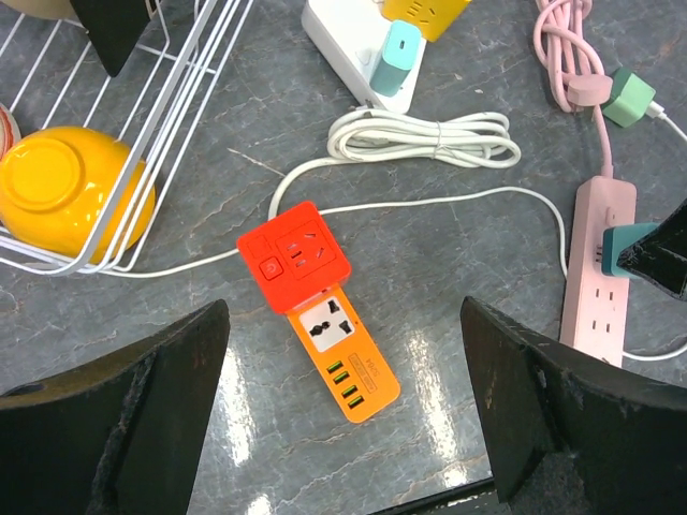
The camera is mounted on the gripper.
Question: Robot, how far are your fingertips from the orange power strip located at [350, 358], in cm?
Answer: 19.0 cm

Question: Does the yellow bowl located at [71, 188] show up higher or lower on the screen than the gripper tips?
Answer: higher

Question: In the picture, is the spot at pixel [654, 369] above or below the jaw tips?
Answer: below

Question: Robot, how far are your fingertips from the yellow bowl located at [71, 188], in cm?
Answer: 24.1 cm

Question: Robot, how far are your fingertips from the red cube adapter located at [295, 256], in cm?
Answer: 13.5 cm

